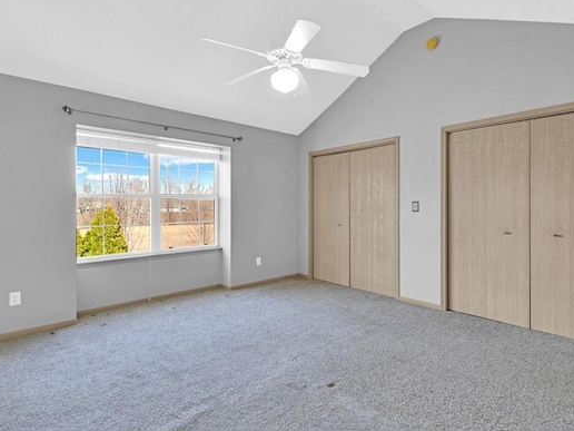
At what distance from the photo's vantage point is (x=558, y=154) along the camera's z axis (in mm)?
3034

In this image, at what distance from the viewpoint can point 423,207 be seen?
403 cm

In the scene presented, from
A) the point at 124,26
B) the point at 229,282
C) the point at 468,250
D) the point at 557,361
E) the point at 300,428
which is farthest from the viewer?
the point at 229,282

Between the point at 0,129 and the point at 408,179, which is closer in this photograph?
the point at 0,129

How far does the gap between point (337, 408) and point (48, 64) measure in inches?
143

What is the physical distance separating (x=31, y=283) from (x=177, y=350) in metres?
1.62

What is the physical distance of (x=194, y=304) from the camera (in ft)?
13.8

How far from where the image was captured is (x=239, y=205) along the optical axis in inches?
195

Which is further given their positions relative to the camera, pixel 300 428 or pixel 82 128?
pixel 82 128

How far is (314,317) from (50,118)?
3.21 meters

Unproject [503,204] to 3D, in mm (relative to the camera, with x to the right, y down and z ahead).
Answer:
(2125, -109, 3411)

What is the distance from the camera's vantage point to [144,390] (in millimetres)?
2309

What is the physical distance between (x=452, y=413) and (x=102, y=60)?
12.8ft

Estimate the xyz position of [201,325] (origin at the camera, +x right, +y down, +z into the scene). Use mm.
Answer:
(-813, 1061, 3487)

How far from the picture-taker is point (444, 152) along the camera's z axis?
150 inches

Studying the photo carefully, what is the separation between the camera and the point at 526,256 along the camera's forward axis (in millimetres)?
3267

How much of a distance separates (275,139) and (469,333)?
3.59 meters

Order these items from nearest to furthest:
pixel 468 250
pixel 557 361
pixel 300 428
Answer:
pixel 300 428 < pixel 557 361 < pixel 468 250

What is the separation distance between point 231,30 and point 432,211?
110 inches

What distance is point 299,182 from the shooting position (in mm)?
5620

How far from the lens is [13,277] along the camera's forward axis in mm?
3324

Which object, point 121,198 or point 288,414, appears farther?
point 121,198

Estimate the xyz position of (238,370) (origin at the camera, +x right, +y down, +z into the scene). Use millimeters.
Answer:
(-339, 1099, 2561)
